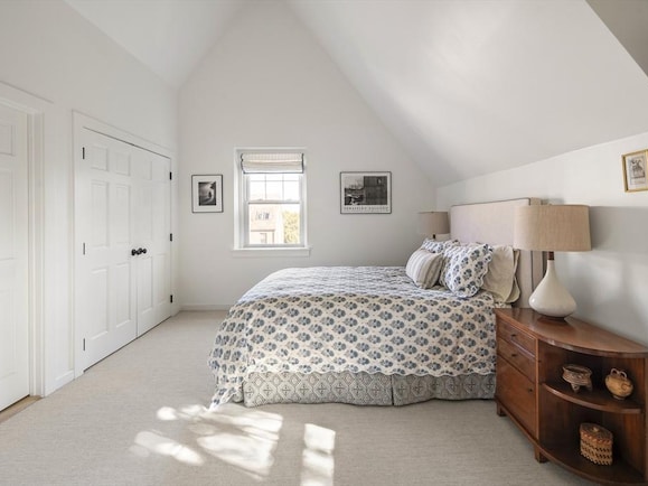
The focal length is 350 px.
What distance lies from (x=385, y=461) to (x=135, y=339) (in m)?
2.91

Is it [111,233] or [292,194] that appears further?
[292,194]

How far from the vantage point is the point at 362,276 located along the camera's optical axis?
318 cm

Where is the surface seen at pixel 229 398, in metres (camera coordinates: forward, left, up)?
(2.24, 0.60, -1.00)

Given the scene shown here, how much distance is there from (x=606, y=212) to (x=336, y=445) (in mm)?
1847

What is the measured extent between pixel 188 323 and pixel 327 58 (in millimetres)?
3741

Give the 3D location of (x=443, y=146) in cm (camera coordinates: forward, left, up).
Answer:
(344, -120, 97)

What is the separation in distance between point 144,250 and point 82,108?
4.88 ft

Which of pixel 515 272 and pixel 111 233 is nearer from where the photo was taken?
pixel 515 272

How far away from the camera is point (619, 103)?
152 cm

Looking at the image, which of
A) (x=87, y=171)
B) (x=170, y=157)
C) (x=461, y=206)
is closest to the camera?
(x=87, y=171)

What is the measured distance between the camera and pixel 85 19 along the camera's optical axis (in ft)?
9.33

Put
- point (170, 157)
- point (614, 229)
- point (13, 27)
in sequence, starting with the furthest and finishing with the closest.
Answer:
point (170, 157) > point (13, 27) > point (614, 229)

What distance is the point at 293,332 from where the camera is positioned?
2237 millimetres

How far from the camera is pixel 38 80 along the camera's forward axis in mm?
2394

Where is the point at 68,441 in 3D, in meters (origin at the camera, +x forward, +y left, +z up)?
(1.90, 1.38, -1.07)

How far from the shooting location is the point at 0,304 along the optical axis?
221 centimetres

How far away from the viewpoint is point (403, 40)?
100 inches

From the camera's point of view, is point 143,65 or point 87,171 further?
point 143,65

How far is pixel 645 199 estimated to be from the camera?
59.4 inches

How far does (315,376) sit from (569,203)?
1893mm

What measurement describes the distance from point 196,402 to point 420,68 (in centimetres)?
288

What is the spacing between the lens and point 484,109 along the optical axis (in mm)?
2394
